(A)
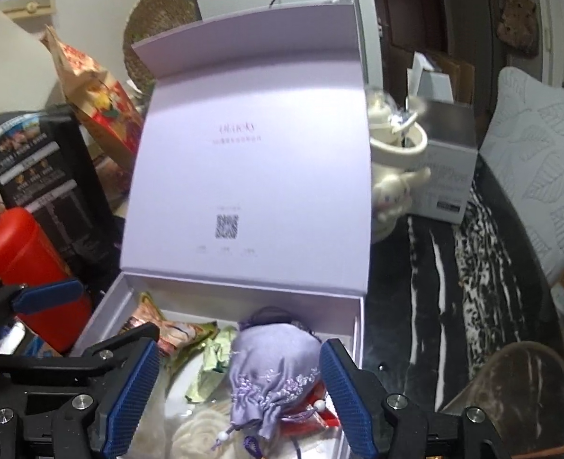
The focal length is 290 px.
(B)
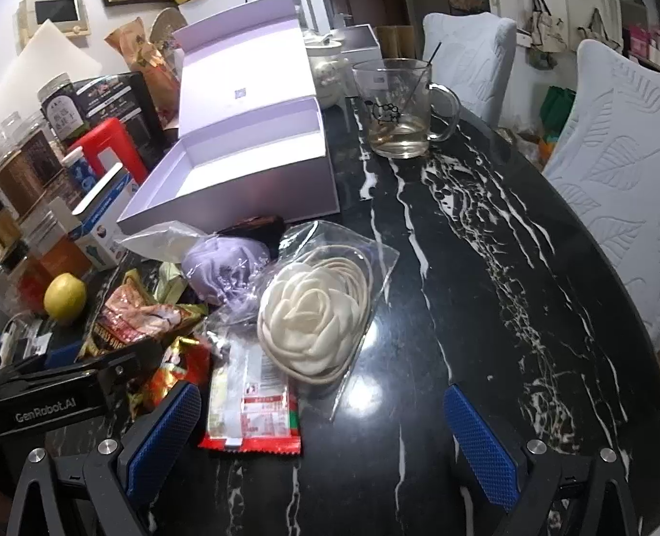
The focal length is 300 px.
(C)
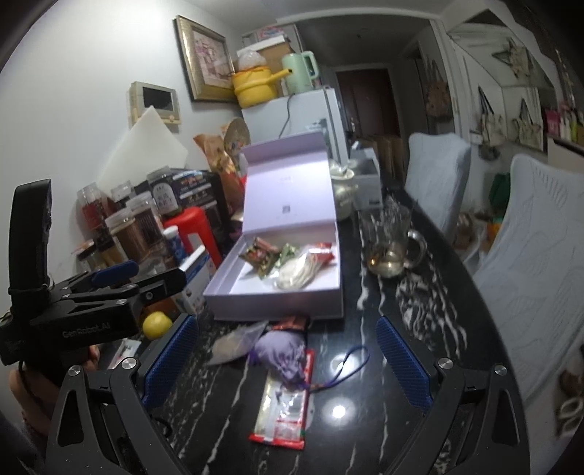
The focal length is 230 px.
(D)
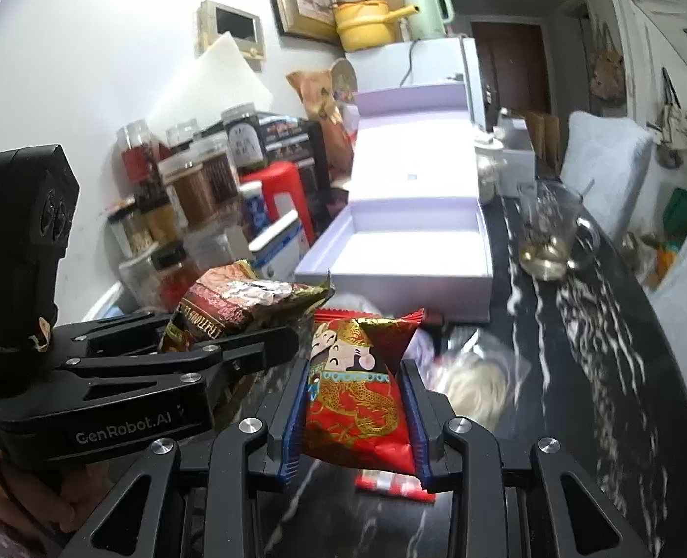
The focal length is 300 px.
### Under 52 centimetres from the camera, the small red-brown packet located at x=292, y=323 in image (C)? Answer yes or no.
yes

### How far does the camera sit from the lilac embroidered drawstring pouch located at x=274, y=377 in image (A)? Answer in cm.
14.7

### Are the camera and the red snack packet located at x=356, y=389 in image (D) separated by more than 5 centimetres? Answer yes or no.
yes

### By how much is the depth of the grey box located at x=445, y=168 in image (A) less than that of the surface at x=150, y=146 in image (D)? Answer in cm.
9.6

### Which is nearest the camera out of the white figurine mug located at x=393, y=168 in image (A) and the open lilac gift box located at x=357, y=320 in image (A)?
open lilac gift box

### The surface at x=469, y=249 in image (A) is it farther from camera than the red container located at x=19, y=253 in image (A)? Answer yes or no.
yes

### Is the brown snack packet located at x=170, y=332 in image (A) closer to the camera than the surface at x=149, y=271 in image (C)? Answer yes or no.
yes

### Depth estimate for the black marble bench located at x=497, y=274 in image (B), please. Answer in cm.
19.0

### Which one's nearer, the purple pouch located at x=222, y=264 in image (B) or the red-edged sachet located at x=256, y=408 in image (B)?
red-edged sachet

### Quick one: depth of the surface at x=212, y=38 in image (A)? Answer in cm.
23.9

